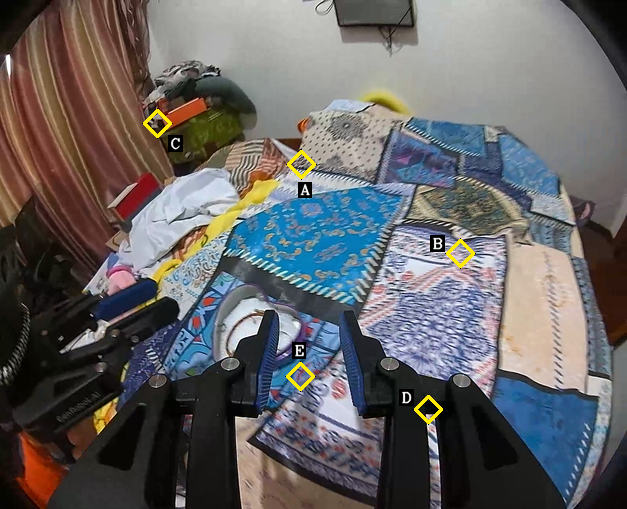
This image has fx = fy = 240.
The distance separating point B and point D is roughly 25.9 centimeters.
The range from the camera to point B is 26.3 centimeters.
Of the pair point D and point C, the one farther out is point C.
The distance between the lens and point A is 59.2 centimeters.
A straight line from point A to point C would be 132.8 centimeters long.
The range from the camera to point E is 22.1 centimeters.
